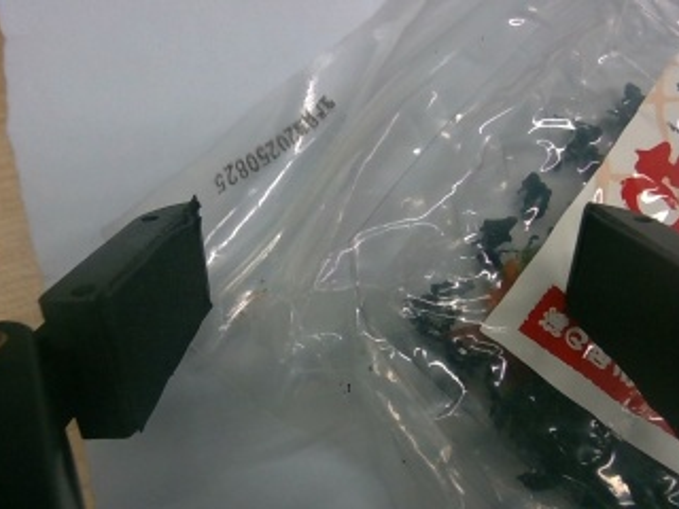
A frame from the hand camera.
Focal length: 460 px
* **3D dist the surface at column 270, row 202 to the surface at column 408, row 488:** 6.8 cm.
* **distance camera to the surface at column 329, row 34:** 13.0 cm.
* **direct distance the surface at column 168, row 88–the surface at column 209, row 202:** 3.4 cm.
* **depth at the surface at column 168, row 88:** 11.6 cm.
* **estimated 3D distance, the surface at column 124, row 132 to the surface at column 215, row 382:** 6.3 cm.
